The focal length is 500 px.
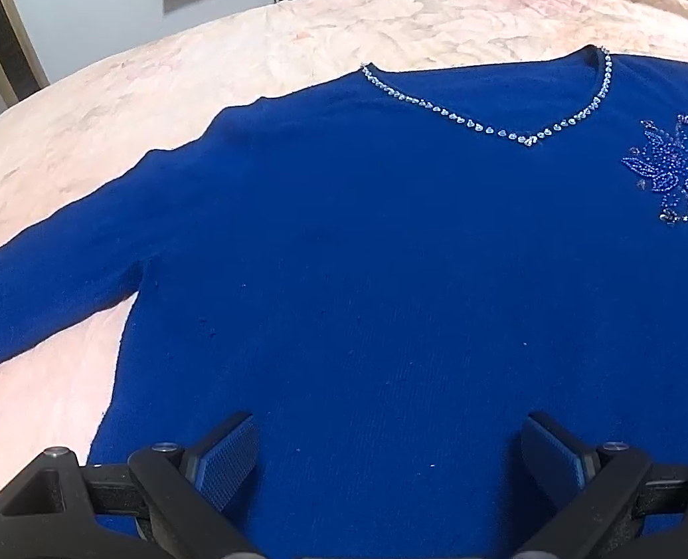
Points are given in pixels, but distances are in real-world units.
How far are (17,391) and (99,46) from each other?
1357 mm

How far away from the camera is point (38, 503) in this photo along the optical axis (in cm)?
7.8

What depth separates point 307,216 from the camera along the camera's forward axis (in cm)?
26.2

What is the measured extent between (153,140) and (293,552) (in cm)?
34.7

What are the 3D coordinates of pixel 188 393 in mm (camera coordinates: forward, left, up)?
(200, 67, -47)

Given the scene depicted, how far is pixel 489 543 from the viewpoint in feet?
0.446

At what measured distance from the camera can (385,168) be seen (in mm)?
279

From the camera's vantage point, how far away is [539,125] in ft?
0.940

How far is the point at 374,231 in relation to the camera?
0.799 feet

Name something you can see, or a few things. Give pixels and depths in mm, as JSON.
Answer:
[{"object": "royal-blue knit long-sleeve sweater", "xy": [430, 270], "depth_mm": 219}, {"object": "pale pink floral bedsheet", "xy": [31, 169], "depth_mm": 424}, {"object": "beaded blue flower motif", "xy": [671, 177], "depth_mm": 232}]

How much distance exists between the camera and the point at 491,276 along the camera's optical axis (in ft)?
0.688

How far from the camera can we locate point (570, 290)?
195 mm

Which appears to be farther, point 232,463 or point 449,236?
point 449,236

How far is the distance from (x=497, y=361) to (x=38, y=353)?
0.792ft

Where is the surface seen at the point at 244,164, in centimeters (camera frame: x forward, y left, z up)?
(31.2, 6.5, 7.4)

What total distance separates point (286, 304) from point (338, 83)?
221 millimetres

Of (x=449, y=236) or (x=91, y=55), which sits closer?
(x=449, y=236)

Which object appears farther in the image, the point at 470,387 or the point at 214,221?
the point at 214,221
